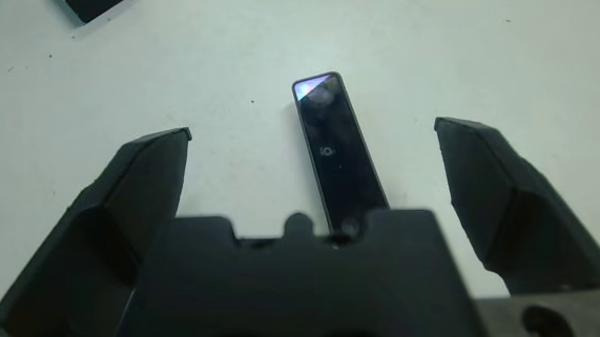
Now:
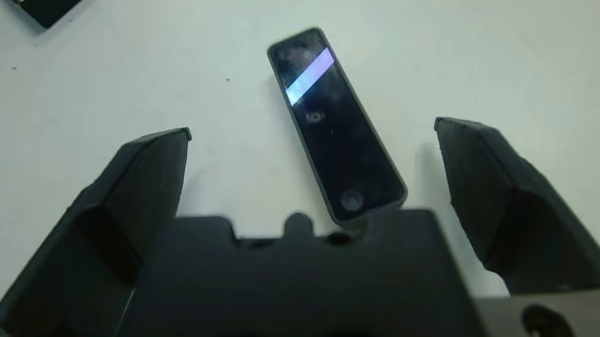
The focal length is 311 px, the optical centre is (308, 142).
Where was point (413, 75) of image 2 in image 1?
[415, 124]
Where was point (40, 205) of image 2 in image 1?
[68, 191]
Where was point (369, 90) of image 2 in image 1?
[375, 132]
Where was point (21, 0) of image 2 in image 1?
out of view
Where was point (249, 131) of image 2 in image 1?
[266, 153]
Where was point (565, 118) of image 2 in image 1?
hidden
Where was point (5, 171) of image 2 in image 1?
[36, 155]
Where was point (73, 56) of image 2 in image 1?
[109, 55]
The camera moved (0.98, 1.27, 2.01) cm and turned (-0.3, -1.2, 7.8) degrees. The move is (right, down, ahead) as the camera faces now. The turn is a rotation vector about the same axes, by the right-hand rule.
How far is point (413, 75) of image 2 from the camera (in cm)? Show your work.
Same point in image 1: (415, 124)
Lens distortion: small
Without the rotation = (415, 124) rotated by (0.3, 1.2, -7.8) degrees = (419, 107)
Shift in y = 107 - 75 = 32 px
Pixels from centre = 107 - 142 = -35 px
Depth = (focal length · move down - pixels from centre · move ahead) / shift = (311 · 1.27 - (-35) · 2.01) / 32 = (394.97 - (-70.35)) / 32 = 465.32 / 32 = 14.5 cm
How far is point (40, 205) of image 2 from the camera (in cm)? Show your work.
Same point in image 1: (68, 191)
Lens distortion: small
Without the rotation = (68, 191) rotated by (0.3, 1.2, -7.8) degrees = (87, 220)
Shift in x = 87 - 40 = 47 px
Pixels from centre = 87 - 308 = -221 px
Depth = (focal length · move right - pixels from centre · move ahead) / shift = (311 · 0.98 - (-221) · 2.01) / 47 = (304.78 - (-444.21)) / 47 = 748.99 / 47 = 15.9 cm
